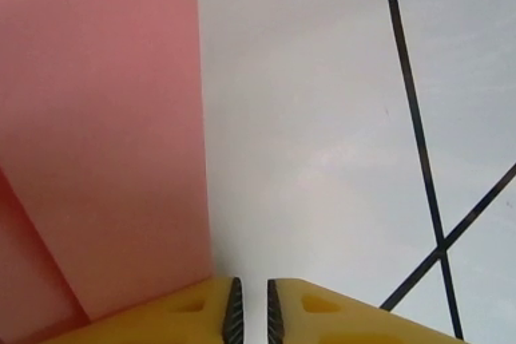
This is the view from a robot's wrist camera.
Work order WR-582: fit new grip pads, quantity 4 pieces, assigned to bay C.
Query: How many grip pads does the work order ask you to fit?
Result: The work order asks for 4 pieces.
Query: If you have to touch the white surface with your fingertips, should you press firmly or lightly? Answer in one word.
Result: Lightly
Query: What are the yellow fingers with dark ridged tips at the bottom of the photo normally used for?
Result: Gripping and picking things up
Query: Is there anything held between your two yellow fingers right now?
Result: No, there is nothing held between the two yellow fingers.
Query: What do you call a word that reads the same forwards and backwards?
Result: A word that reads the same in both directions is called a palindrome.
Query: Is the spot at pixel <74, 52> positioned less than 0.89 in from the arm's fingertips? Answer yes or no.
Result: no
